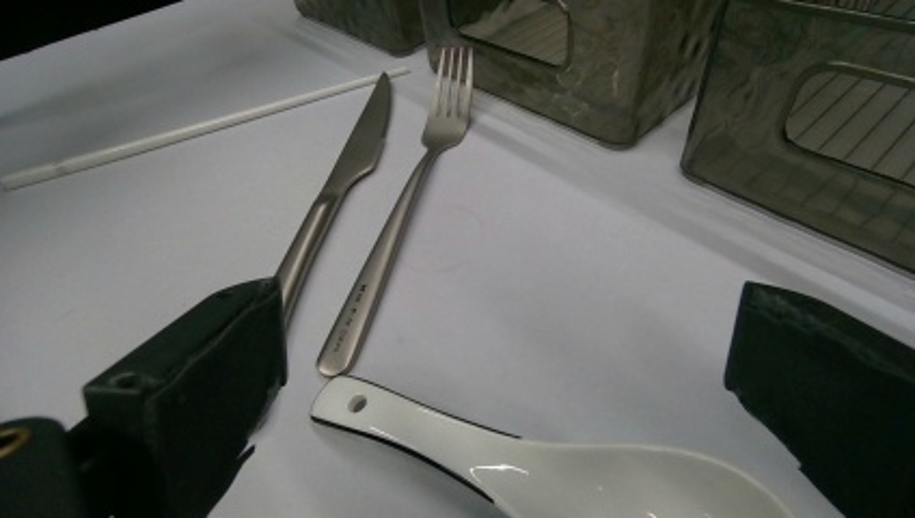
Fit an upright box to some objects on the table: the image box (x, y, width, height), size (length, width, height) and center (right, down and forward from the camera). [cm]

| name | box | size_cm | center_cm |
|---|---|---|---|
| silver metal fork | [317, 47, 156, 329] | [19.9, 2.5, 1.9] | [-1.8, -4.0, 21.7] |

